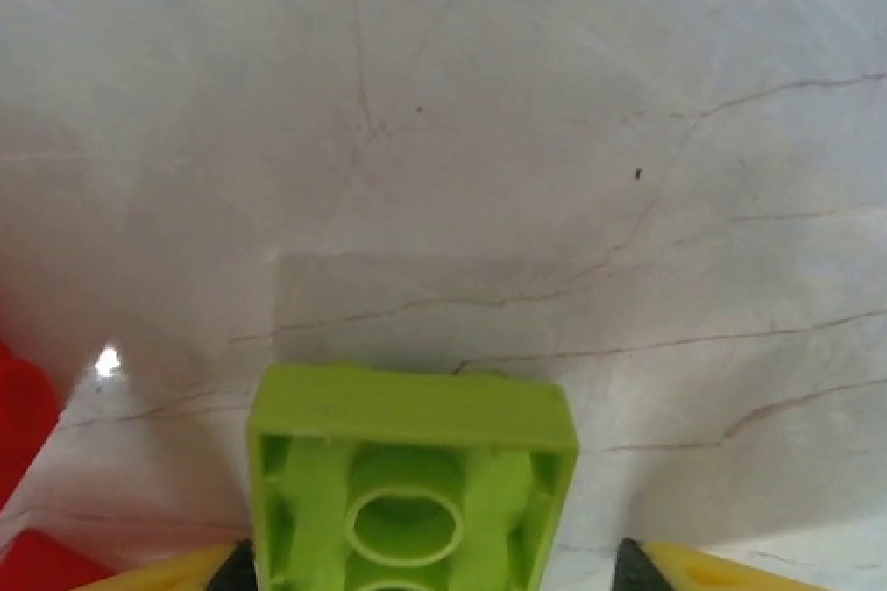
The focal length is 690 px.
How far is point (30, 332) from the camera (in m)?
0.075
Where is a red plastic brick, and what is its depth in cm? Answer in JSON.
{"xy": [35, 570], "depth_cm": 9.1}
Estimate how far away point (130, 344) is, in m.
0.076
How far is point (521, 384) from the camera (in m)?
0.071
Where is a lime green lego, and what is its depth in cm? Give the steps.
Position in the image: (409, 491)
Endpoints: (258, 551), (547, 551)
Size in pixels = 547 − 258 = 289 px
Real size ≈ 3.1 cm
Depth = focal length × real size ÷ size in pixels = 690 × 3.1 ÷ 289 = 7.4 cm
